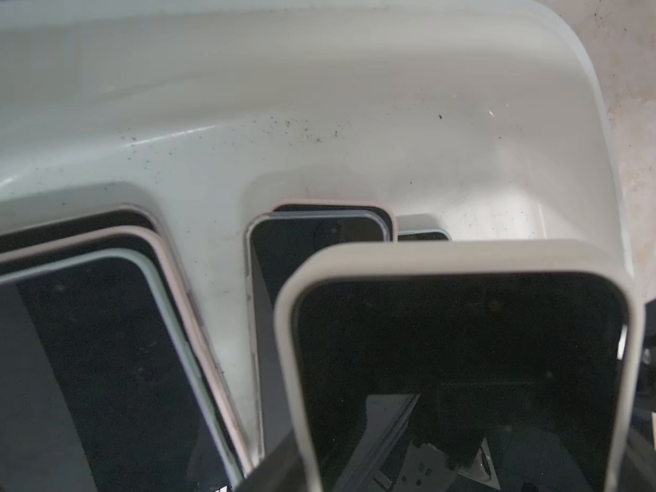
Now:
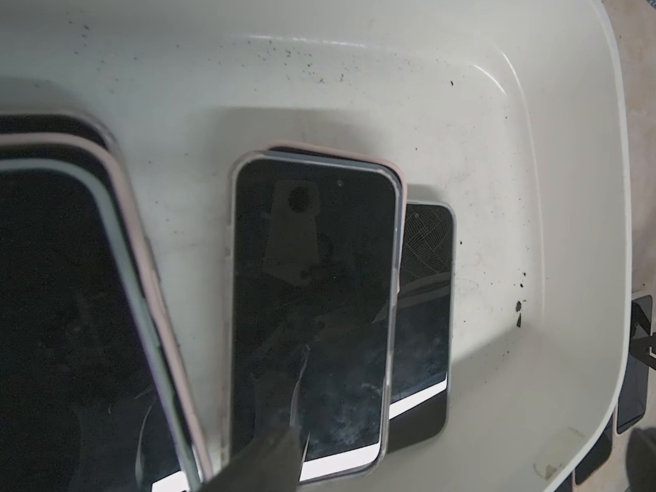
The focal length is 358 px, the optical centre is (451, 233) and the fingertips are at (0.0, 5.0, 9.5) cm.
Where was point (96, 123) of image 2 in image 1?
[145, 211]
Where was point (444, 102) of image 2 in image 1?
[434, 135]
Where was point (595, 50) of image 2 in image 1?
[566, 67]
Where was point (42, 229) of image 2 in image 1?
[111, 300]
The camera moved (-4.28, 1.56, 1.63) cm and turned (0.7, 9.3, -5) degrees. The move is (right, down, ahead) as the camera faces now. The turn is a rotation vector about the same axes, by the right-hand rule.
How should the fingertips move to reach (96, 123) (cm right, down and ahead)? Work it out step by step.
In image 1: (145, 211)
Lens distortion: small
With the camera's turn undone = (145, 211) rotated by (-0.7, -9.3, 5) degrees = (31, 178)
Disparity in x = 31 - 96 = -65 px
Pixels from centre = 31 - 451 = -420 px
Depth = (focal length * move right - pixels from centre * move ahead) / disparity = (358 * (-4.28) - (-420) * 1.63) / (-65) = (-1532.24 - (-684.6)) / (-65) = -847.64 / (-65) = 13.0 cm
Right of the camera ≈ -12.9 cm
Down from the camera ≈ -3.8 cm
From the fingertips = (right, down, depth) - fingertips = (-12.9, -3.8, 13.0) - (0.0, 5.0, 9.5) = (-12.9, -8.8, 3.5) cm
Between the fingers? no
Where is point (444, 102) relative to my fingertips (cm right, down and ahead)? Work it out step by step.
In image 1: (434, 135)
Lens distortion: small
With the camera's turn undone = (434, 135) rotated by (-0.7, -9.3, 5) degrees = (384, 134)
Disparity in x = 384 - 444 = -60 px
Pixels from centre = 384 - 451 = -67 px
Depth = (focal length * move right - pixels from centre * move ahead) / disparity = (358 * (-4.28) - (-67) * 1.63) / (-60) = (-1532.24 - (-109.21)) / (-60) = -1423.03 / (-60) = 23.7 cm
Right of the camera ≈ -0.4 cm
Down from the camera ≈ -8.1 cm
From the fingertips = (right, down, depth) - fingertips = (-0.4, -8.1, 23.7) - (0.0, 5.0, 9.5) = (-0.4, -13.1, 14.2) cm
Between the fingers? no
